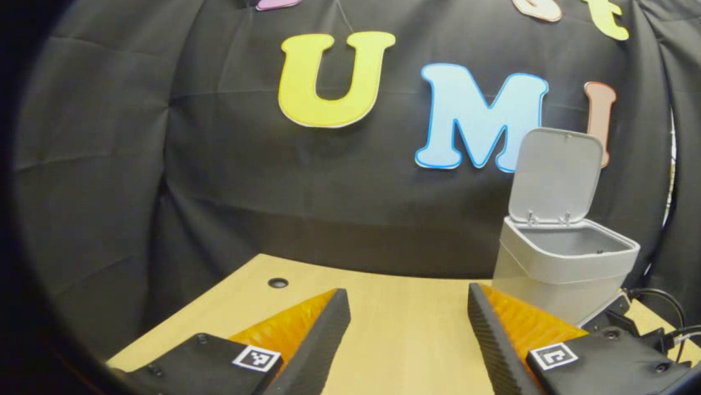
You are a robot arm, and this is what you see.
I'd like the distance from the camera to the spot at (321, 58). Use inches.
25.9 in
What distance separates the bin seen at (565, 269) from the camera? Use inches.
10.1 in
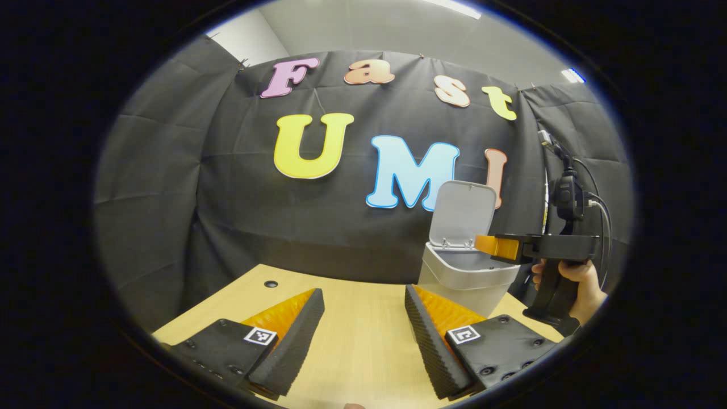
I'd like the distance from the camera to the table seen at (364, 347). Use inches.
13.5 in
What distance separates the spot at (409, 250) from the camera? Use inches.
28.9 in
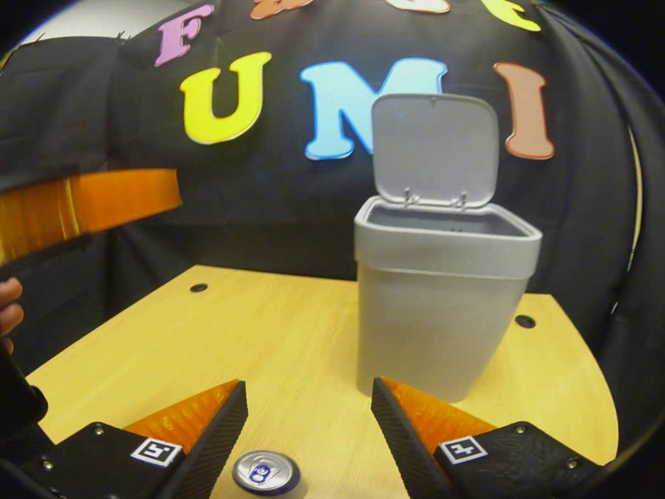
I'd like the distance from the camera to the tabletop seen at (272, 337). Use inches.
18.7 in
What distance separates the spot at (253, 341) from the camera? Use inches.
18.2 in
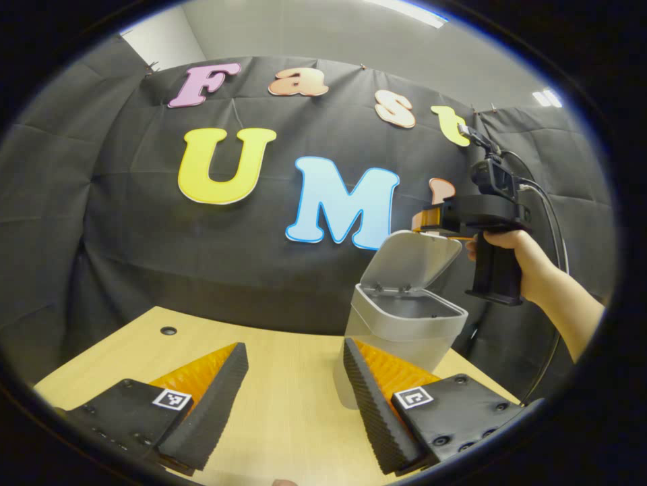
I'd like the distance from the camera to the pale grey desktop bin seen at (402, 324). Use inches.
12.1 in
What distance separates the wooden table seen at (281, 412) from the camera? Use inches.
12.4 in
